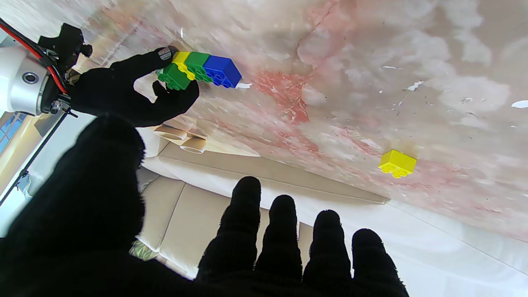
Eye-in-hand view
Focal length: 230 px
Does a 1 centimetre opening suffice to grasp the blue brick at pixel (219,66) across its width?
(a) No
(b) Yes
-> (a) No
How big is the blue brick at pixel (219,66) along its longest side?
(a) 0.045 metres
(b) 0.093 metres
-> (a) 0.045 metres
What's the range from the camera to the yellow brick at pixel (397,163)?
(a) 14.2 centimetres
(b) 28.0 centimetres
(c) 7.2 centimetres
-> (b) 28.0 centimetres
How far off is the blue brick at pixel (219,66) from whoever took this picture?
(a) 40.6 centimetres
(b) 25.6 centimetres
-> (b) 25.6 centimetres
